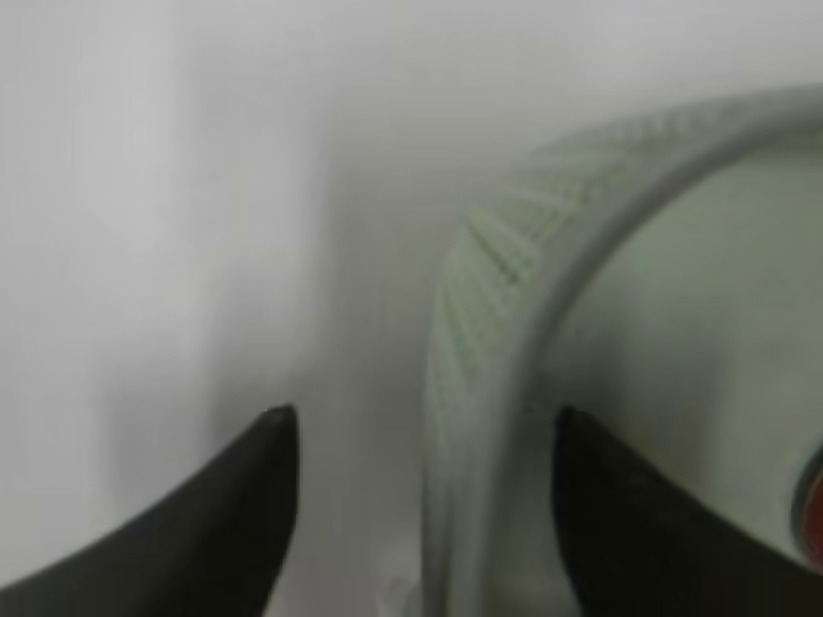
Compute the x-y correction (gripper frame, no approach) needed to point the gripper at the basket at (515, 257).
You'd move 1.9 centimetres to the right and 3.1 centimetres up.
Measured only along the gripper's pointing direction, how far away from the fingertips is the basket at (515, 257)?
Around 2.9 centimetres forward.
